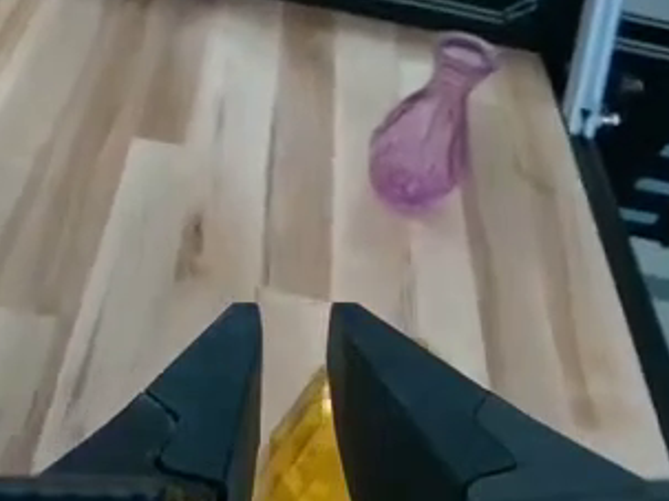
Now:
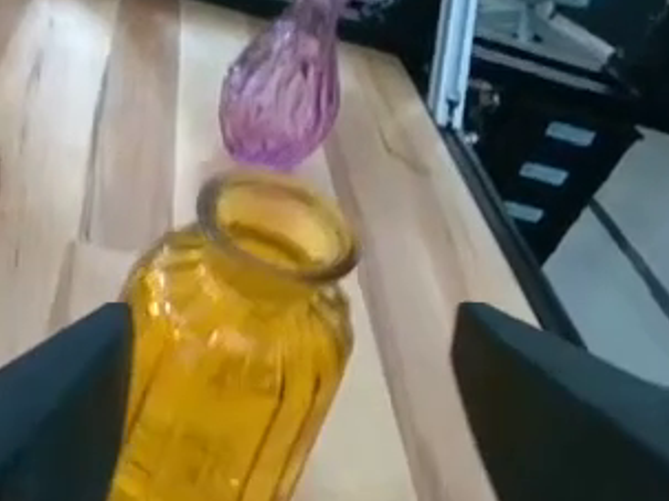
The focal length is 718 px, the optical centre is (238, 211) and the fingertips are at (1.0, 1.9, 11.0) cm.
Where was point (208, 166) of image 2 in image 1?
[360, 203]
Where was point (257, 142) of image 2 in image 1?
[399, 189]
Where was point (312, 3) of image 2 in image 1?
[450, 84]
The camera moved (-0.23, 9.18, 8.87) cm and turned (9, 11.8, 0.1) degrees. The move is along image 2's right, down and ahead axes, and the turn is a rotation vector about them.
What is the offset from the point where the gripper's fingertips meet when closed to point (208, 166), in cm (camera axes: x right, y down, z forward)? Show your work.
In image 1: (360, 203)
Lens distortion: small
Without the rotation = (360, 203) rotated by (-9, -11.8, -0.1) degrees = (211, 316)
Disparity in y = 316 - 166 = 150 px
Pixels from centre = 316 - 211 = 105 px
Depth = (focal length * move down - pixels from centre * move ahead) / disparity = (718 * 9.18 - 105 * 8.87) / 150 = (6591.24 - 931.35) / 150 = 5659.89 / 150 = 37.7 cm
Right of the camera = (x - centre x) * depth / focal length = (208 - 238) * 37.7 / 718 = -1.6 cm
Down from the camera = (y - centre y) * depth / focal length = (166 - 211) * 37.7 / 718 = -2.4 cm
Offset = (right, down, depth) - fingertips = (-1.6, -2.4, 37.7) - (1.0, 1.9, 11.0) = (-2.6, -4.3, 26.7) cm
Would the fingertips close on that exact spot? no
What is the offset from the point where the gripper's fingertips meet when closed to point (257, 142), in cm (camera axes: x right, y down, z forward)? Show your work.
In image 1: (399, 189)
Lens distortion: small
Without the rotation = (399, 189) rotated by (-9, -11.8, -0.1) degrees = (249, 302)
Disparity in y = 302 - 142 = 160 px
Pixels from centre = 302 - 211 = 91 px
Depth = (focal length * move down - pixels from centre * move ahead) / disparity = (718 * 9.18 - 91 * 8.87) / 160 = (6591.24 - 807.17) / 160 = 5784.07 / 160 = 36.2 cm
Right of the camera = (x - centre x) * depth / focal length = (257 - 238) * 36.2 / 718 = 1.0 cm
Down from the camera = (y - centre y) * depth / focal length = (142 - 211) * 36.2 / 718 = -3.5 cm
Offset = (right, down, depth) - fingertips = (1.0, -3.5, 36.2) - (1.0, 1.9, 11.0) = (0.0, -5.4, 25.2) cm
Would the fingertips close on that exact spot? no
